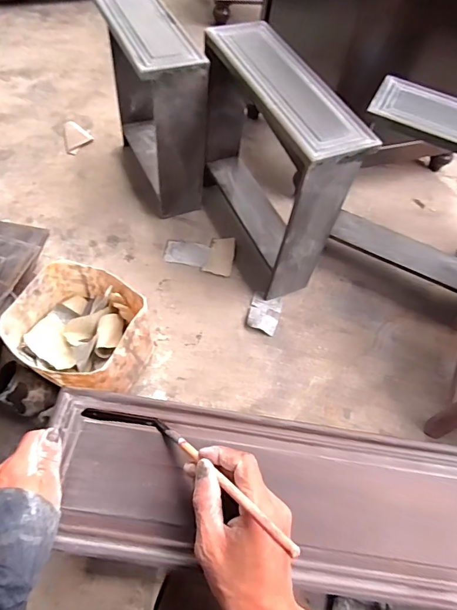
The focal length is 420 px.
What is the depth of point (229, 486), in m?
0.363
